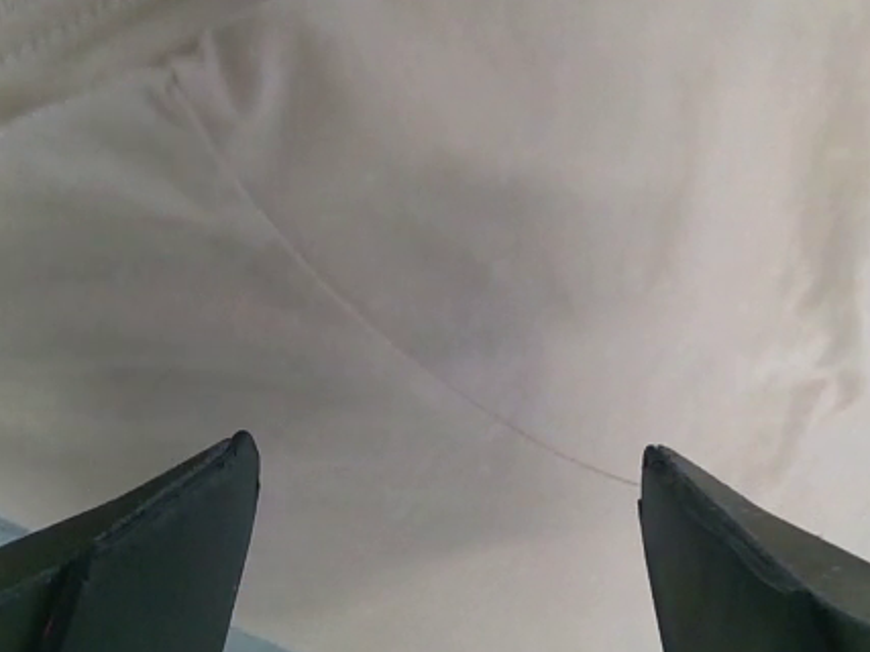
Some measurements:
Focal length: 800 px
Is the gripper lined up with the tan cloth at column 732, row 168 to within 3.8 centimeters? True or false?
false
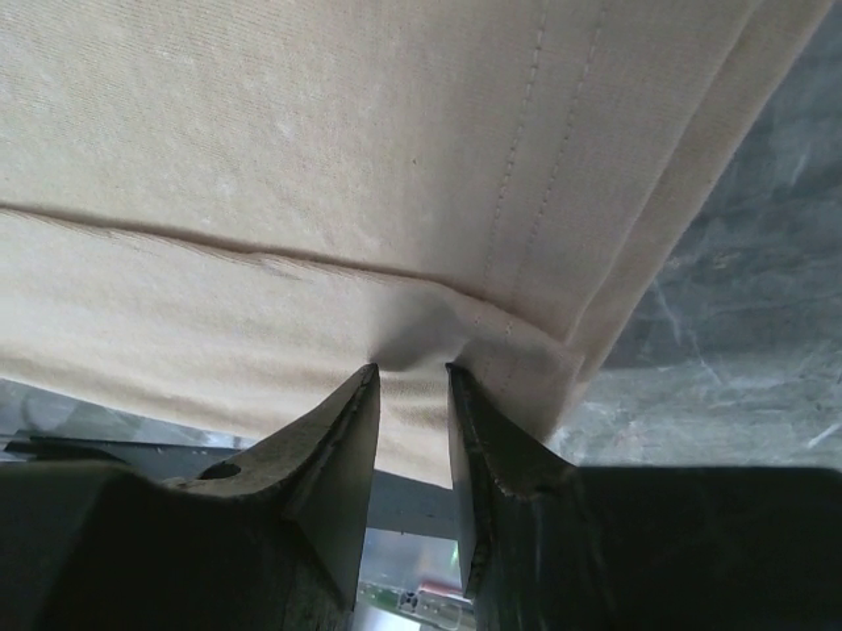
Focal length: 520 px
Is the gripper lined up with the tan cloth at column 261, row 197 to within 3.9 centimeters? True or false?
false
